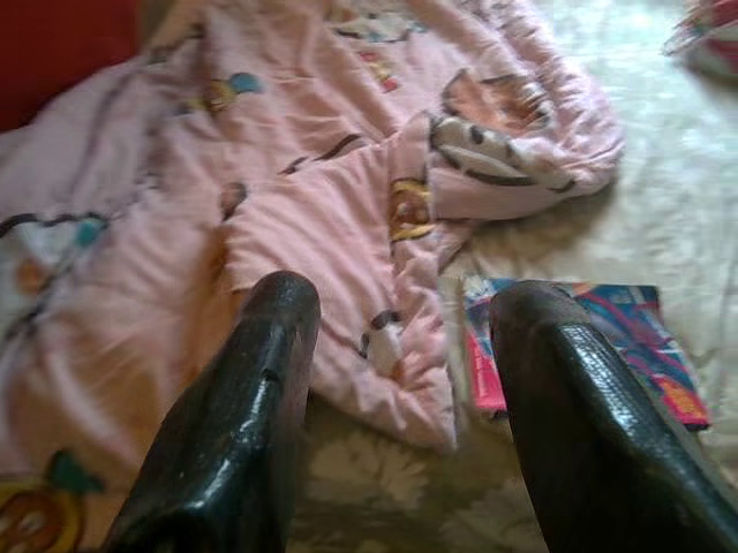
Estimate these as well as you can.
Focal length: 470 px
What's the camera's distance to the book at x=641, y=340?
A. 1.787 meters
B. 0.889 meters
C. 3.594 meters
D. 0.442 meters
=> D. 0.442 meters
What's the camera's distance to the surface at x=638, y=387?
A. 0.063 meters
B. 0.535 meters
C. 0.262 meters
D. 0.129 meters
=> A. 0.063 meters
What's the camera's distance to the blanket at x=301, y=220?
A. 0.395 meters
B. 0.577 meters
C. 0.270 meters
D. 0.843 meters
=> A. 0.395 meters
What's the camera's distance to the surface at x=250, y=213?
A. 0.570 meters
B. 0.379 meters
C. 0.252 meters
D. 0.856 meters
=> B. 0.379 meters
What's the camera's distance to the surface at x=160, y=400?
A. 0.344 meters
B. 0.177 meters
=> A. 0.344 meters
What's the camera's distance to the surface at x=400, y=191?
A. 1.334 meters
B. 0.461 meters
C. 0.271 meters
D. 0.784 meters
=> B. 0.461 meters
